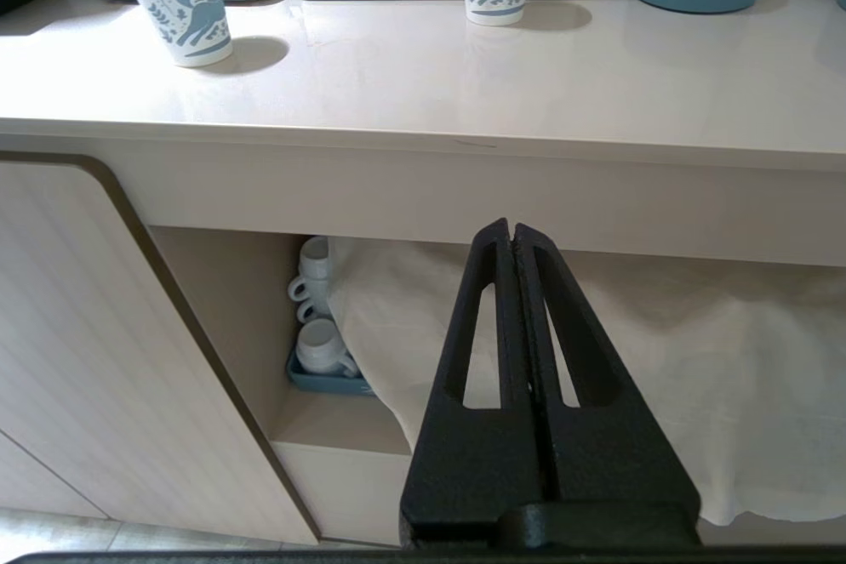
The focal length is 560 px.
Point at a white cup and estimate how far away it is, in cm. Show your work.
Pixel: (324, 356)
Opposite edges: (307, 324), (333, 374)
Apparent span = √((333 - 307)² + (374 - 324)²) = 56 px
Physical span ≈ 7.8 cm
Distance = focal length × physical span / apparent span = 560 × 7.8 / 56 = 78.0 cm
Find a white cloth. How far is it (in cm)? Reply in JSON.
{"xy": [756, 344], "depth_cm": 62.5}
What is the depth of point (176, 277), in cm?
52.1
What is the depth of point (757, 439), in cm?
66.2
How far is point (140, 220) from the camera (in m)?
0.470
